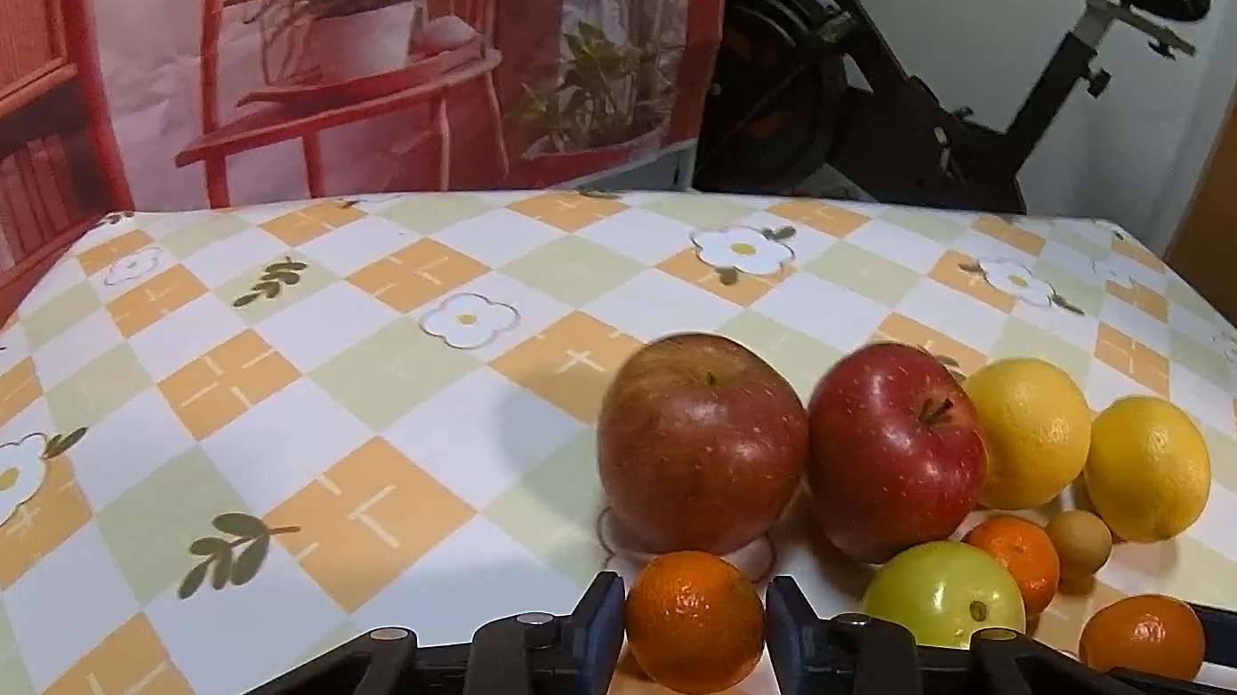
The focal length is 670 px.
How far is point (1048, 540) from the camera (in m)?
0.189
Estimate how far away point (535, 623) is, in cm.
10.8
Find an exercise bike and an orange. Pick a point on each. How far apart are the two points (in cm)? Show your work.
Exercise bike: at (785, 115), depth ≈ 118.7 cm
Orange: at (692, 611), depth ≈ 14.3 cm
Offset across the image ≈ 68.4 cm
Depth offset = 118.7 − 14.3 = 104.4 cm
Straight-line distance = √(offset across the image² + depth offset²) = √(68.4² + 104.4²) = 124.8 cm
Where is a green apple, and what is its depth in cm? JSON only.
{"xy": [943, 592], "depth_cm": 15.4}
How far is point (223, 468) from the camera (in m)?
0.199
